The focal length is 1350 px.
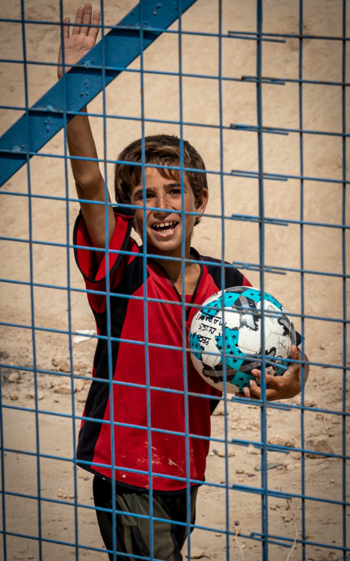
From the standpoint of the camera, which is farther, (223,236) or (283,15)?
(283,15)

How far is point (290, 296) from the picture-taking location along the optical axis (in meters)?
11.5

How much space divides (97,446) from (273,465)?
3.46m

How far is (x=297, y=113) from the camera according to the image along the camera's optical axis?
14.6 metres

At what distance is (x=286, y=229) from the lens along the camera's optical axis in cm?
1272

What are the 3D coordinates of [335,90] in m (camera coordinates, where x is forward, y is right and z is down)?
(15.06, 1.79, -2.12)

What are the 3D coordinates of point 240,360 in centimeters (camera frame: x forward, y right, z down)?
(391, 19, 23)

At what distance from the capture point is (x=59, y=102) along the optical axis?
3.41 meters

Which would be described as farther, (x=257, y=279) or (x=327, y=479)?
(x=257, y=279)

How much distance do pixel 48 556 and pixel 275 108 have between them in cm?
954

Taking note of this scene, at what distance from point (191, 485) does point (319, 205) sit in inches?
349

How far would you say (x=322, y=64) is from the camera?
1561 centimetres

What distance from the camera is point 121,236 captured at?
3.88m

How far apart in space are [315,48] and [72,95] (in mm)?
12830

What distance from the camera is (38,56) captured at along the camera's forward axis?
1683 centimetres

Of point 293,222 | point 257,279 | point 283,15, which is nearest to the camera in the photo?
point 293,222

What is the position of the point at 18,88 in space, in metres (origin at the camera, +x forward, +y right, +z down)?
(15.93, -1.85, -2.27)

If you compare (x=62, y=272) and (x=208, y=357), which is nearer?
(x=208, y=357)

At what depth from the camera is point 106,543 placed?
171 inches

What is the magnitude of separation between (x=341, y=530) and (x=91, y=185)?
3391 mm

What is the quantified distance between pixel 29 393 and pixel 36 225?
456cm

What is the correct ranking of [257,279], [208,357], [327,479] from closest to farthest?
1. [208,357]
2. [327,479]
3. [257,279]

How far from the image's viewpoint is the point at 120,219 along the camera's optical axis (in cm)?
391
